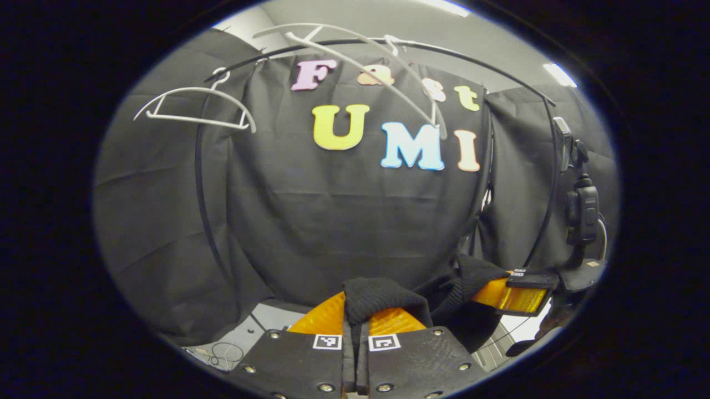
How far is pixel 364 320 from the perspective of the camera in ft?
0.295

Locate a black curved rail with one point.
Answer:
(201,183)

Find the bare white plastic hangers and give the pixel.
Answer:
(194, 108)

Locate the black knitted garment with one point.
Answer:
[383, 293]

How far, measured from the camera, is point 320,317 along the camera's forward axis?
89 mm

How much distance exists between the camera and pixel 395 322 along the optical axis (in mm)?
85

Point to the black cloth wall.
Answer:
(343,221)
